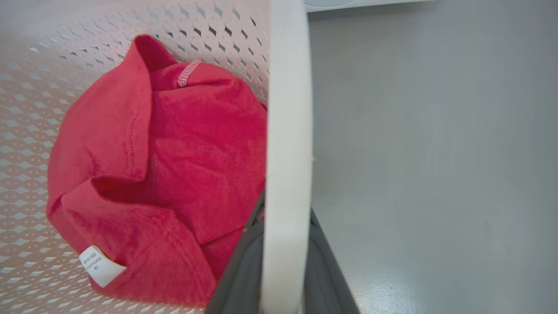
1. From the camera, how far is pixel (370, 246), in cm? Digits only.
18.7
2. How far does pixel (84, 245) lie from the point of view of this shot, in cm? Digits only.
15.3
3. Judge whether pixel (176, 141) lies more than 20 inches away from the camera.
Nope
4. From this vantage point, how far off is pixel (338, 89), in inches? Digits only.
8.3
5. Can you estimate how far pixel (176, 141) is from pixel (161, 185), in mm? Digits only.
36
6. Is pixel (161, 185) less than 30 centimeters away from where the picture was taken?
Yep
